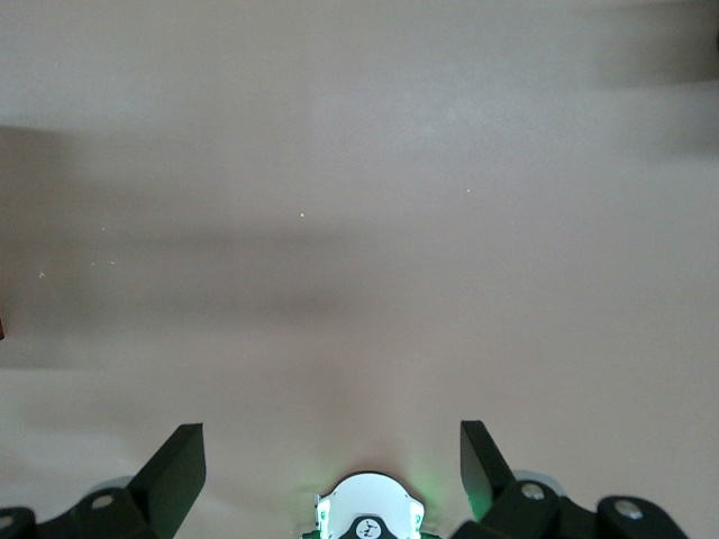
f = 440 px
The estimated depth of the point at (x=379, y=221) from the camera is 0.658 m.
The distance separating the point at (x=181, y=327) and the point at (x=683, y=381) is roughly 0.825 m.
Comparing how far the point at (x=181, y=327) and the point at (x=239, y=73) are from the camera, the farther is the point at (x=181, y=327).
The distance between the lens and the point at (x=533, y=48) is 0.586 m.
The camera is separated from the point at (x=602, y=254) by 0.651 m.
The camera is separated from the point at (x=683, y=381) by 0.695 m.
